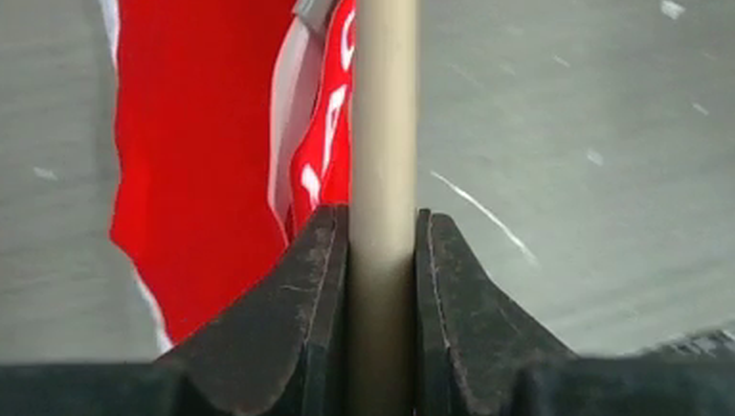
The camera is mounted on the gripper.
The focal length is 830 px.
the surface at x=75, y=54 camera distance:
40.8 cm
range to the surface at x=404, y=244:
12.1 cm
which nearer the surface at x=54, y=31 vs the surface at x=286, y=323:
the surface at x=286, y=323
